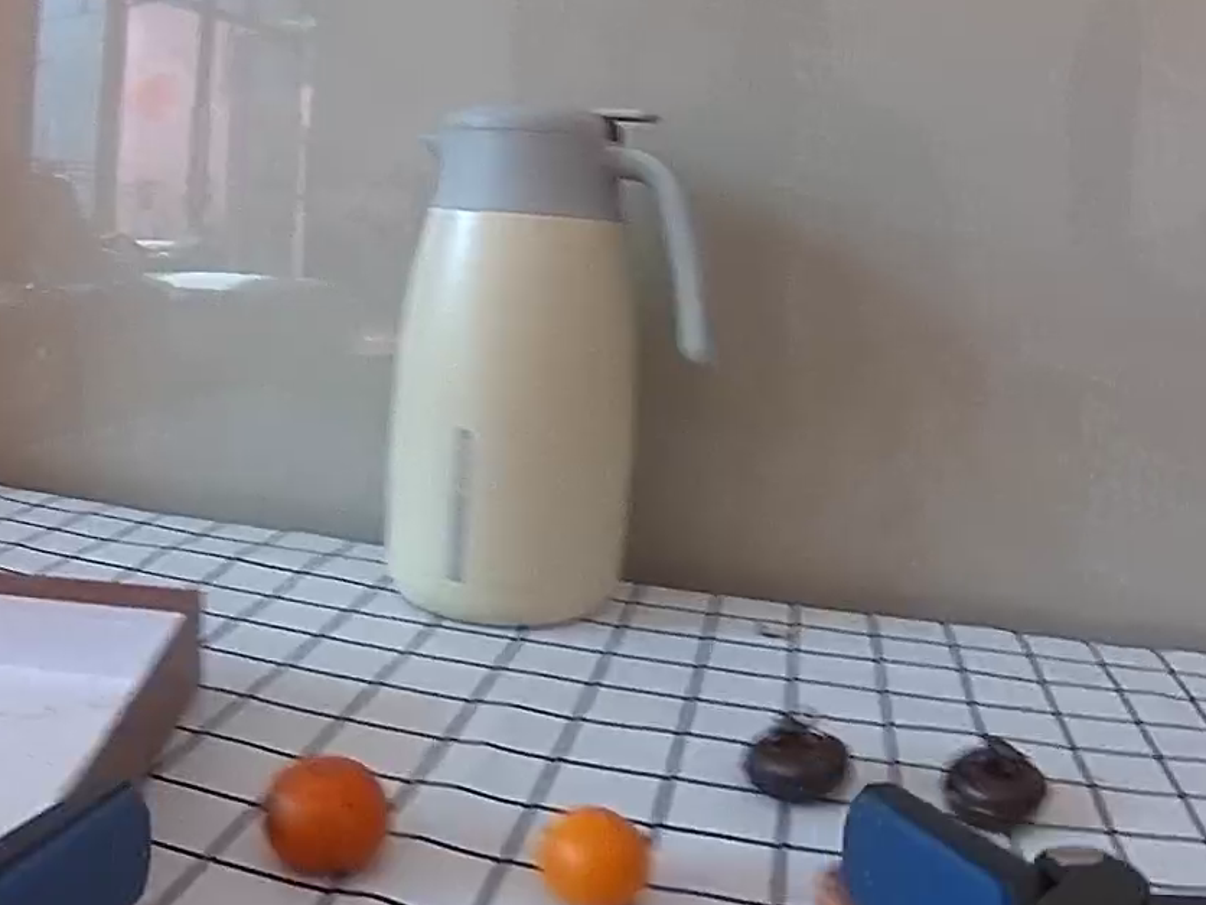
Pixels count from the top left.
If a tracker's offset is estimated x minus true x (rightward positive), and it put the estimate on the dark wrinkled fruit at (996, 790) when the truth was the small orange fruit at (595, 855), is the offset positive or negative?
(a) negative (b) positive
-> (b) positive
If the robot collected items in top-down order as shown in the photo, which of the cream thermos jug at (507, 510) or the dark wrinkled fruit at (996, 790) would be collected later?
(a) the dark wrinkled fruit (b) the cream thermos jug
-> (a) the dark wrinkled fruit
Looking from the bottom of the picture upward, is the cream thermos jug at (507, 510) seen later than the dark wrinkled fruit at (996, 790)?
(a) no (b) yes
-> (b) yes
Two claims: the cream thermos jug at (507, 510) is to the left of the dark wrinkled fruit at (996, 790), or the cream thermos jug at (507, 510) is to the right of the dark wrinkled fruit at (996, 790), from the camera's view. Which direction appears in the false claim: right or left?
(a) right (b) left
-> (a) right
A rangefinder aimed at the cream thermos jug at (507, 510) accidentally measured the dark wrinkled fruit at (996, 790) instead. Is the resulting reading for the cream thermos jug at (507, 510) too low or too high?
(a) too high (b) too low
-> (b) too low
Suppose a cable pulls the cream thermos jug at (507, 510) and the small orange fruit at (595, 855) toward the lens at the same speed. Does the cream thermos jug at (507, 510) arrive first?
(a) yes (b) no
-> (b) no
